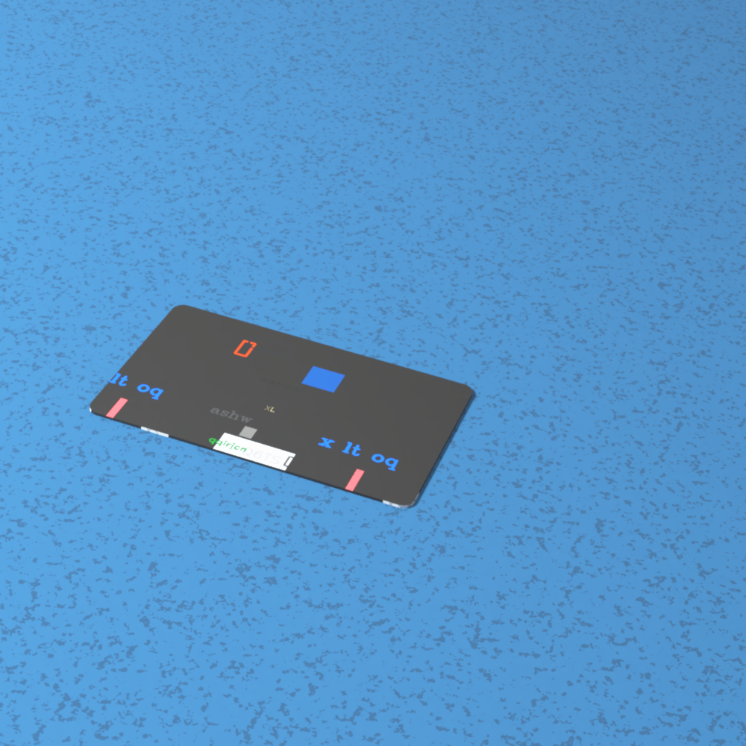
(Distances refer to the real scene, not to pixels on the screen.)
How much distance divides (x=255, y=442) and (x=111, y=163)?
14.5 cm

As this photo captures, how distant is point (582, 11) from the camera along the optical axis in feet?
2.129

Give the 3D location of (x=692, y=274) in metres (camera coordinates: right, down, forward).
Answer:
(0.095, -0.029, 0.498)

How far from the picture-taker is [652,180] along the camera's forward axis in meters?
0.543

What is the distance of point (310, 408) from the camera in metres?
0.426

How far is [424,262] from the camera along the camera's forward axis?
0.489 m

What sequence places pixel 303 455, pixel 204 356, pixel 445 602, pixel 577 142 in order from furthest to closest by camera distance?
1. pixel 577 142
2. pixel 204 356
3. pixel 303 455
4. pixel 445 602

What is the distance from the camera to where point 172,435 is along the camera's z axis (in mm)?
412

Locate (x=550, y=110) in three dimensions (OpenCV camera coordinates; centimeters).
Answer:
(6.1, -9.1, 57.7)

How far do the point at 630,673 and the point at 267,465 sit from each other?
4.01 inches

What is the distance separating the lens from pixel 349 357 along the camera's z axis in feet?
1.461

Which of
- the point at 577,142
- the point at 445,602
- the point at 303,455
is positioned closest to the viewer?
the point at 445,602

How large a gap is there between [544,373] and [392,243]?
73 millimetres

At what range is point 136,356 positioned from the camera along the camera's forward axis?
1.432 feet

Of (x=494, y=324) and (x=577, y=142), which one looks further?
(x=577, y=142)

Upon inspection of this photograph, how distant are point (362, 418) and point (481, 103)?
0.621 feet

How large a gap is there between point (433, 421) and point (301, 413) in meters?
0.034

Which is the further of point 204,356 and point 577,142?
point 577,142

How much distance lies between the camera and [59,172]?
1.678 ft

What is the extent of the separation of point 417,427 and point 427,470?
0.017 meters

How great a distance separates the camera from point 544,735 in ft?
1.130

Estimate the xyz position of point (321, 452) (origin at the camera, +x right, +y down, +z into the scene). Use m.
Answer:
(-0.013, 0.020, 0.412)

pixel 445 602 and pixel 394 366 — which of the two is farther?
pixel 394 366
